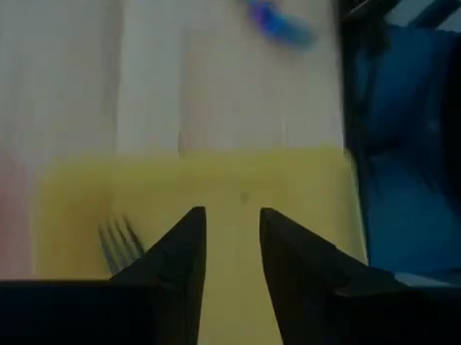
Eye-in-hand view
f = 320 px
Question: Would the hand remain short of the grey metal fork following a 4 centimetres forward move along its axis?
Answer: Yes

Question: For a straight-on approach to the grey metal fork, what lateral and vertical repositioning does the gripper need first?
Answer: Left 7.1 centimetres / down 7.5 centimetres

